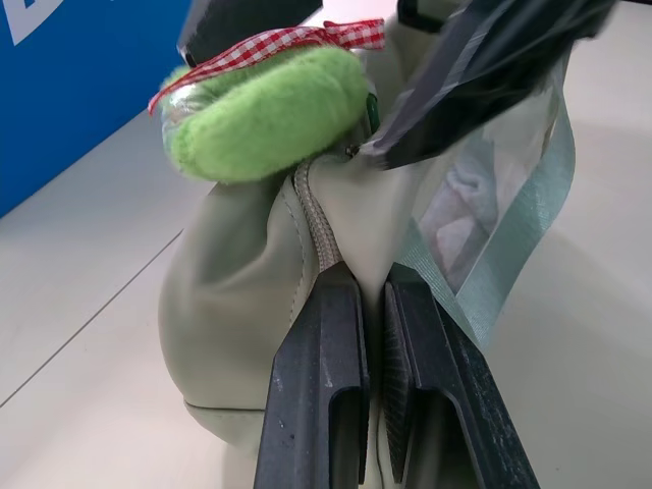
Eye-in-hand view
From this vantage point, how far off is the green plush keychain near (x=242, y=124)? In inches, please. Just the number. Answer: 3.4
